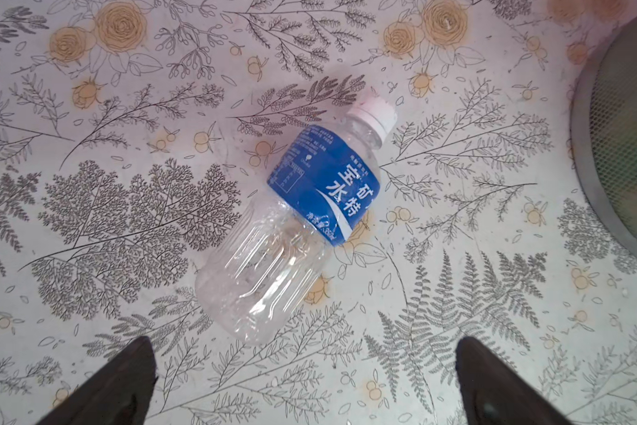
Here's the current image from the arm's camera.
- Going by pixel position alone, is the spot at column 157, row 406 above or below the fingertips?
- Below.
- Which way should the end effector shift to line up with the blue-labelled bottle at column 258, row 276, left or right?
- Left.
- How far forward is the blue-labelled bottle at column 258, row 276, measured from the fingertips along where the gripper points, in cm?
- 11.5 centimetres.
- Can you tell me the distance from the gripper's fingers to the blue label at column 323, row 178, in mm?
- 97 millimetres.
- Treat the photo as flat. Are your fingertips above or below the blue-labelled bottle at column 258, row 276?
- Below.
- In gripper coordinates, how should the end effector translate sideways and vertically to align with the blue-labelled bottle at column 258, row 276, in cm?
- 3.5 centimetres left, 7.8 centimetres down.
